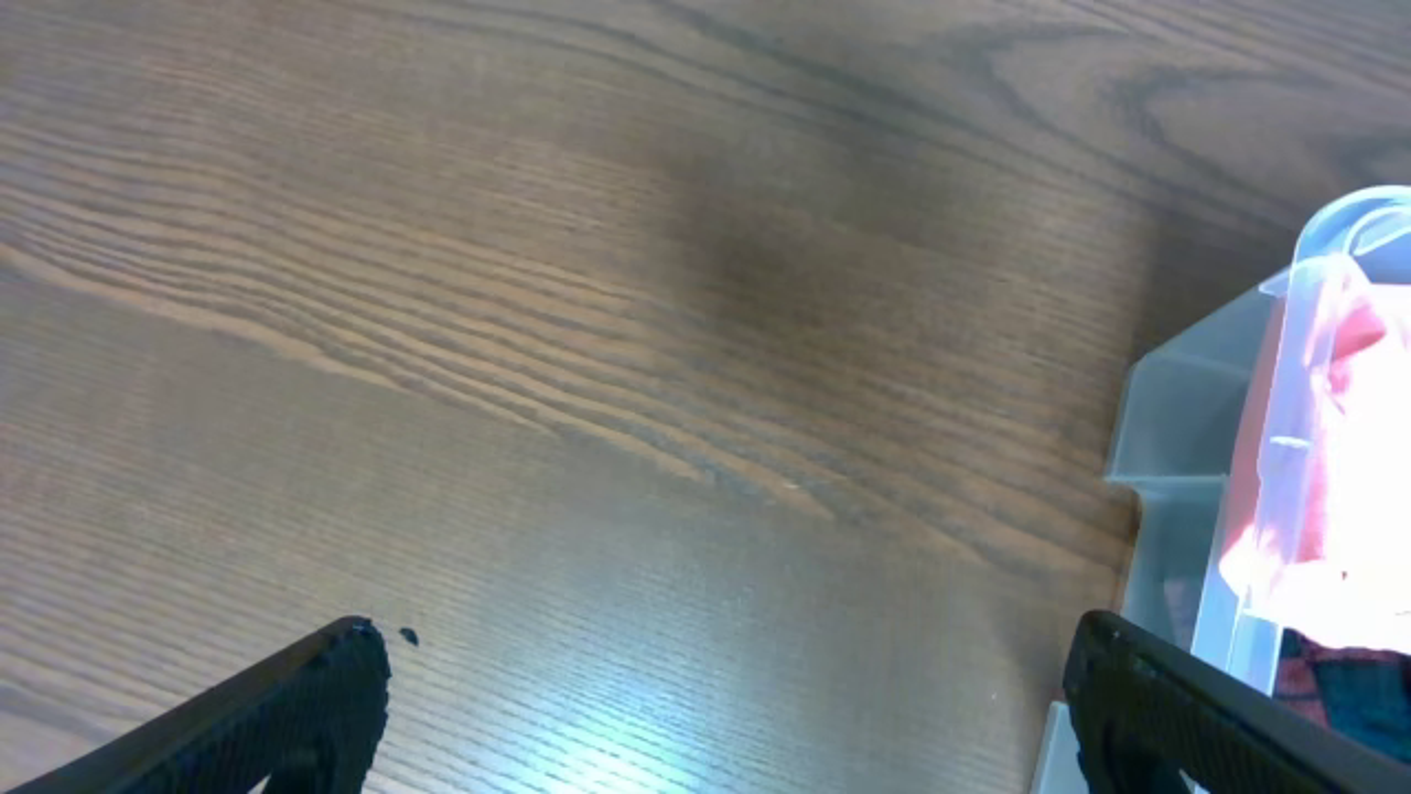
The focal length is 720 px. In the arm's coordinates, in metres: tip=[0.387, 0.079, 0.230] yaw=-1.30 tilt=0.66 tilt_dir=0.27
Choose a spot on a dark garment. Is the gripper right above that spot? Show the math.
Dark garment: at (1345, 684)
Where the gripper would land: (707, 574)
Gap right in the picture ~ 0.224 m
Gap up in the picture ~ -0.033 m
Picture right, in the arm's axes = (cos(yaw), sin(yaw)) = (cos(-1.30), sin(-1.30)) = (0.267, -0.964)
Picture up, in the arm's axes = (-sin(yaw), cos(yaw)) = (0.964, 0.267)
Move = gap right * picture right + gap up * picture up = 0.224 * (0.267, -0.964) + (-0.033) * (0.964, 0.267) = (0.028, -0.225) m
New position = tip + move = (0.387, 0.079) + (0.028, -0.225) = (0.415, -0.146) m
Distance to move = sqrt(0.028**2 + (-0.225)**2) = 0.227 m
Lined up (within 0.02 m)? 0.227 >= 0.02, so no
